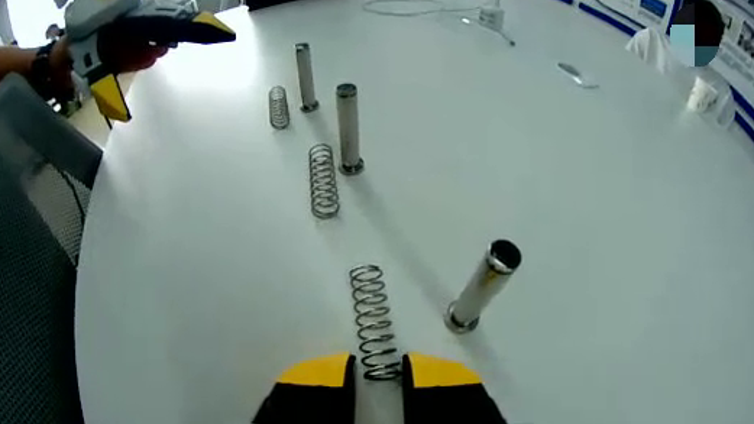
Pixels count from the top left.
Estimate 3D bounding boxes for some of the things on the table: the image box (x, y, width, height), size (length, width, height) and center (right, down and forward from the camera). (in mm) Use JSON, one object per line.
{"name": "metal cylinder rod", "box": [446, 240, 75, 93], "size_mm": [12, 10, 58], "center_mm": [38, 32, 110]}

